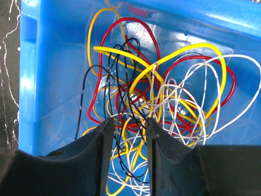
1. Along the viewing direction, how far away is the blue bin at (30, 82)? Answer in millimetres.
98 mm from the camera.
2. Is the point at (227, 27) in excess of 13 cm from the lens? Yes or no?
No.
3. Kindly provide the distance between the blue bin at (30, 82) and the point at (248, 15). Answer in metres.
They're about 0.109 m apart.
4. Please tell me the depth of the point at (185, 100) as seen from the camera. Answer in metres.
Maybe 0.167 m.
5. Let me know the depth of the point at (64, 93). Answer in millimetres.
Looks like 129 mm.
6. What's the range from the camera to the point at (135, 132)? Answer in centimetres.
It's about 21.0 cm away.
